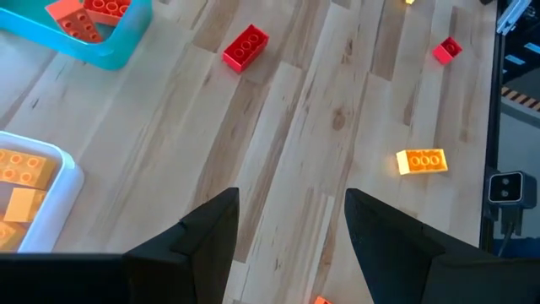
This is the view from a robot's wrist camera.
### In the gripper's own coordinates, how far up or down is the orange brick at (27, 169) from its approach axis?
down by 5.6 centimeters

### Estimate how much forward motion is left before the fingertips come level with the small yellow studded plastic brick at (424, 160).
26.3 centimeters

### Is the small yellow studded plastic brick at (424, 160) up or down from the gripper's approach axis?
down

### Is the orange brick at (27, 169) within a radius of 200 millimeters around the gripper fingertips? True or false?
false

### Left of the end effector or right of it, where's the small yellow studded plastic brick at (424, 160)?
right

